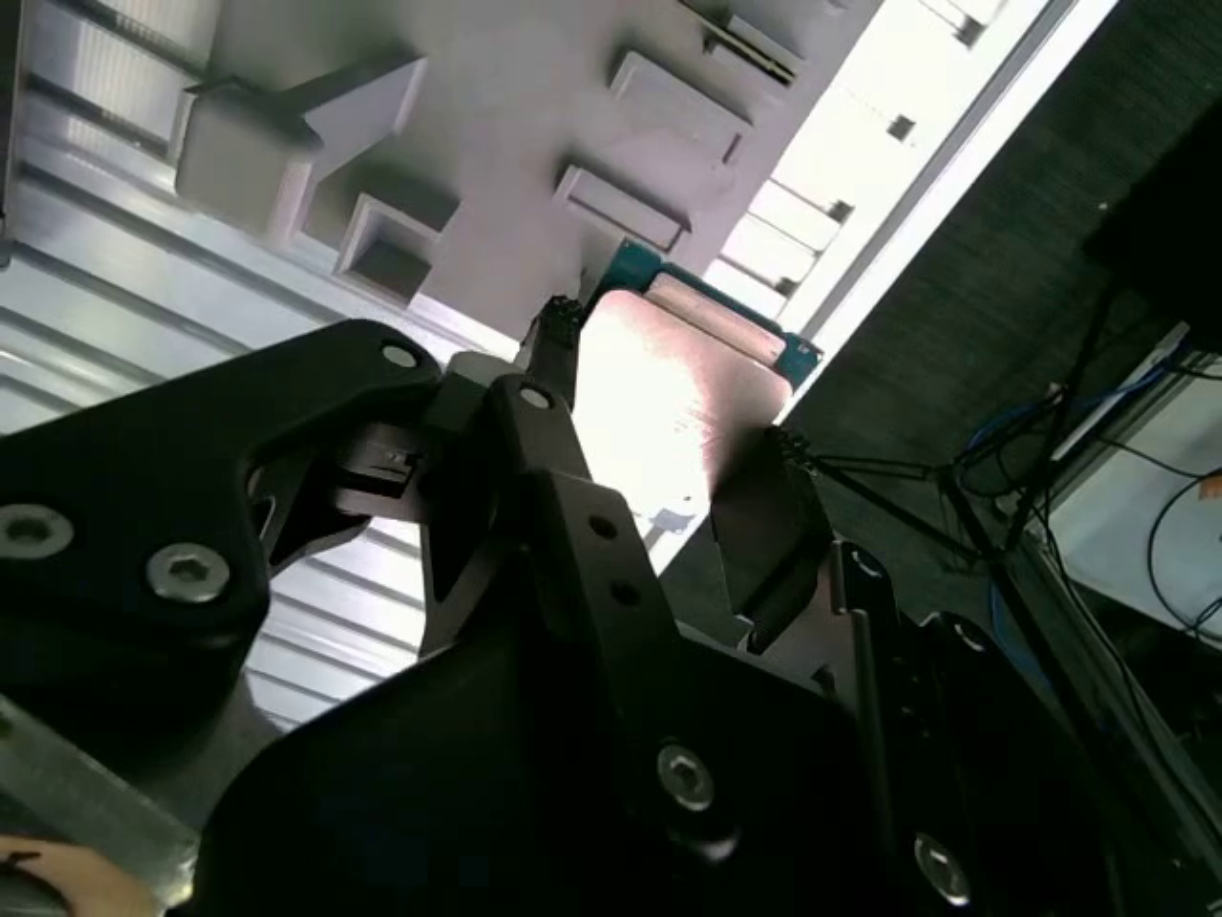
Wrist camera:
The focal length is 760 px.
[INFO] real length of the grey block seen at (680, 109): 5.5 cm.
